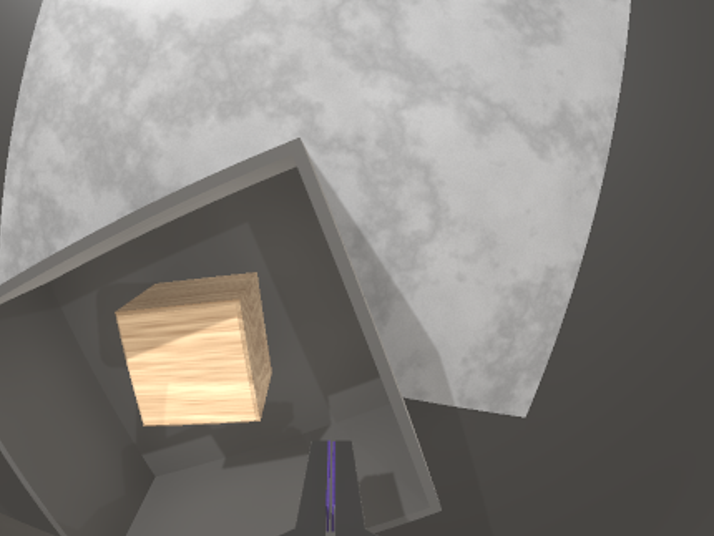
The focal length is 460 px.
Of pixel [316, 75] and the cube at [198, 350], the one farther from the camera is pixel [316, 75].
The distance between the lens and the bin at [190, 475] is 0.201 meters.
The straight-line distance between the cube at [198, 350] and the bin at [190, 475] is 0.095 meters.
